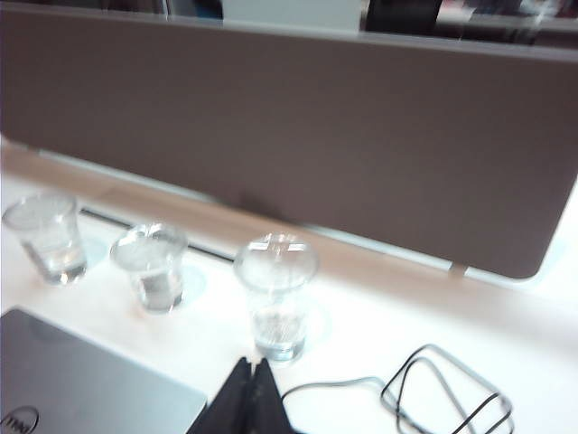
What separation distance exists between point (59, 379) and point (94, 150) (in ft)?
1.853

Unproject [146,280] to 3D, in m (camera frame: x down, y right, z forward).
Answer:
(0.084, -0.192, 0.535)

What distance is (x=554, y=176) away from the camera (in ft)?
1.631

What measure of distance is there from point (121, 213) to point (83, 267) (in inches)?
6.78

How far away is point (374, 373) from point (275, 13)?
2547 mm

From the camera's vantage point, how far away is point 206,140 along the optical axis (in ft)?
2.394

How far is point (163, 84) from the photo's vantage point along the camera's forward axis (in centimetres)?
70.3

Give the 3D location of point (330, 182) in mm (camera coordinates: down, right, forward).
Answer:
(-54, 59, 655)

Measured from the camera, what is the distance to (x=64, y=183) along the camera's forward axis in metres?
0.913

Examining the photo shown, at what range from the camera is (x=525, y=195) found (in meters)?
0.527

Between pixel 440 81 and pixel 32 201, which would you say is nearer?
pixel 440 81

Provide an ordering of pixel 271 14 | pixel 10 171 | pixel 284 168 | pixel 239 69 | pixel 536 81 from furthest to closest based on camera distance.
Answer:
1. pixel 271 14
2. pixel 10 171
3. pixel 284 168
4. pixel 239 69
5. pixel 536 81

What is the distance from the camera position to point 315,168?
2.145ft

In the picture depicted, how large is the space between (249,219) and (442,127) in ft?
1.305

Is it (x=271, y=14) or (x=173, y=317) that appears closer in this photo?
(x=173, y=317)

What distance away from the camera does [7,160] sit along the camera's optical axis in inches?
39.60

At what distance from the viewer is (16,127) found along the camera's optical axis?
0.992m
